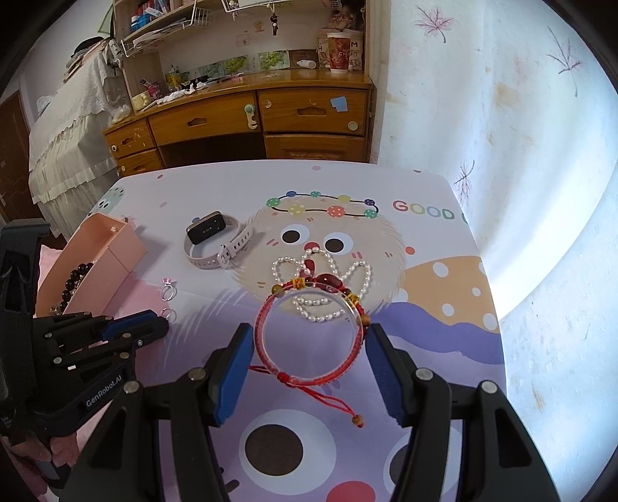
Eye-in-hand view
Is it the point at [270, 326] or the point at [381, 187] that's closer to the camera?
point at [270, 326]
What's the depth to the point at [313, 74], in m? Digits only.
0.618
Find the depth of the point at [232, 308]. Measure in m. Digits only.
0.192
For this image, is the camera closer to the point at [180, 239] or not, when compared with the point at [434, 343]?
no
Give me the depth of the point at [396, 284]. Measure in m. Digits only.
0.199
